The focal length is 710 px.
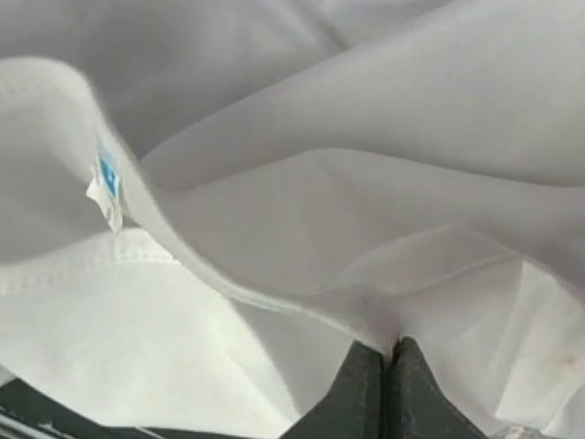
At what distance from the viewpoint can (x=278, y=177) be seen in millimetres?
243

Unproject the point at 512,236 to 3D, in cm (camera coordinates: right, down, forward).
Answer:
(7.8, 0.6, 24.3)

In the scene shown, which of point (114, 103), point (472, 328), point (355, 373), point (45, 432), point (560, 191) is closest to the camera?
point (355, 373)

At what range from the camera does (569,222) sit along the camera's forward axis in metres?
0.242

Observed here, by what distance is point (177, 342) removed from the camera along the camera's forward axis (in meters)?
0.233

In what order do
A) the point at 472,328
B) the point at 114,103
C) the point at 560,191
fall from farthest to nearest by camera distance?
the point at 114,103 → the point at 560,191 → the point at 472,328

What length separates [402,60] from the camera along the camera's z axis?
24.0 centimetres

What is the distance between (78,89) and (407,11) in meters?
0.114

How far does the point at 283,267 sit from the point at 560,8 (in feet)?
0.412

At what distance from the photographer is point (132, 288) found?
8.67 inches

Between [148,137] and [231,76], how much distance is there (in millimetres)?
42

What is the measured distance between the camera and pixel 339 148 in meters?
0.247

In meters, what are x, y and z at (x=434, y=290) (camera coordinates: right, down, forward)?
(0.046, 0.023, 0.223)

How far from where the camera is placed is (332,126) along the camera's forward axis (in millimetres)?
256

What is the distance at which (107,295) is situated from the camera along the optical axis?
22.4 cm

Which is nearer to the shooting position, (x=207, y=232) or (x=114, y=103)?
(x=207, y=232)

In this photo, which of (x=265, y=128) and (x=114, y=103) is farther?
(x=114, y=103)

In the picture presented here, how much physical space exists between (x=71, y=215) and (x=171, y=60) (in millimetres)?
96

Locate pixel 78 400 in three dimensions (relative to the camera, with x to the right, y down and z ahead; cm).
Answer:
(-7.4, 6.4, 25.4)

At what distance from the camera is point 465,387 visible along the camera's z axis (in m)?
0.230

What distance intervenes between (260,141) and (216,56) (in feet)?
0.148

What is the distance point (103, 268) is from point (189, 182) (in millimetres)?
61

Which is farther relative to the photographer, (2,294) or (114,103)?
(114,103)
